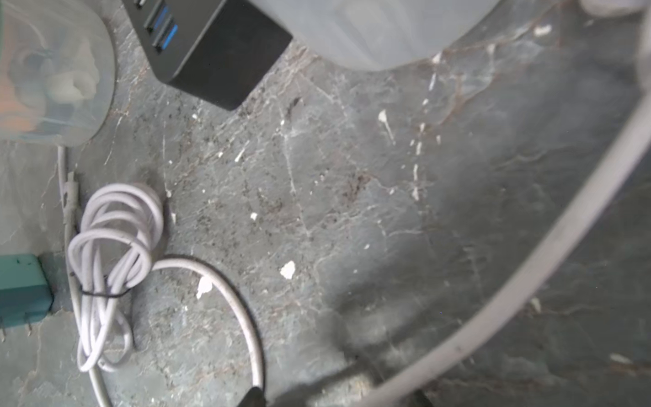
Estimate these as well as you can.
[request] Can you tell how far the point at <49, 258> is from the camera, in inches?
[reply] About 9.3in from the camera.
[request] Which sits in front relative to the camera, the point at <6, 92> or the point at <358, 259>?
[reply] That would be the point at <358, 259>.
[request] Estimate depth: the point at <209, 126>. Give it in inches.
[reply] About 5.8in.
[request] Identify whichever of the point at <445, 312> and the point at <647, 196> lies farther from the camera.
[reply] The point at <445, 312> is more distant.
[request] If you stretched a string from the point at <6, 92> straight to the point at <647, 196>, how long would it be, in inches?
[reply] The distance is about 9.3in.
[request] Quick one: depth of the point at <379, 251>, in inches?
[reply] It's about 4.0in away.
